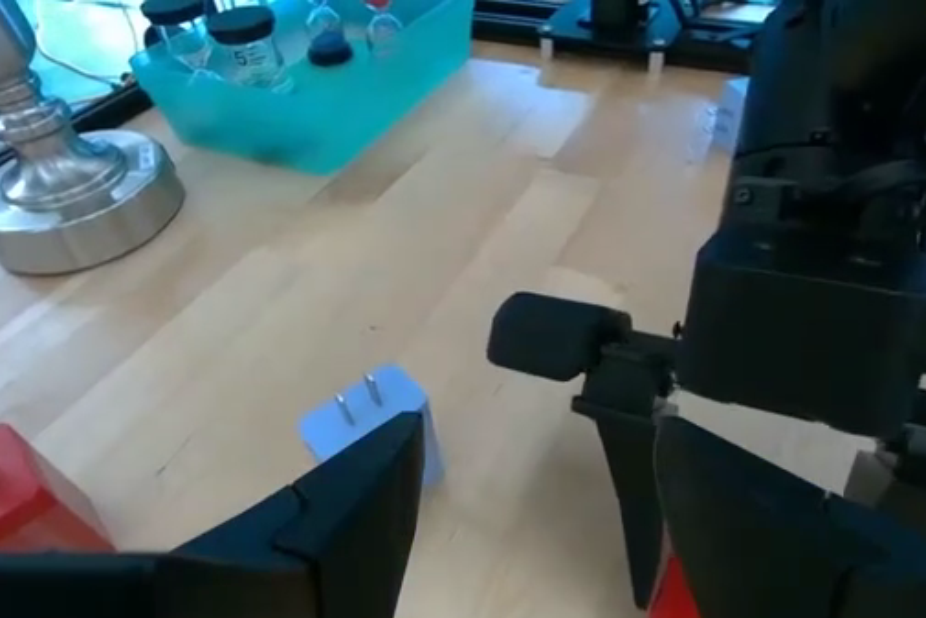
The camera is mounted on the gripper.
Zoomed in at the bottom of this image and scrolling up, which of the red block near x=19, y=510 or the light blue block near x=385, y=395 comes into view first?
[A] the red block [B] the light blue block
A
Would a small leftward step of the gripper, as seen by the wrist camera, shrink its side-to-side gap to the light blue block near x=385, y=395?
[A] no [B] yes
B
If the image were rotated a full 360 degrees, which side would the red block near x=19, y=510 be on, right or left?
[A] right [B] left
B
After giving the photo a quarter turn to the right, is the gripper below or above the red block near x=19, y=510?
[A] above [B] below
B
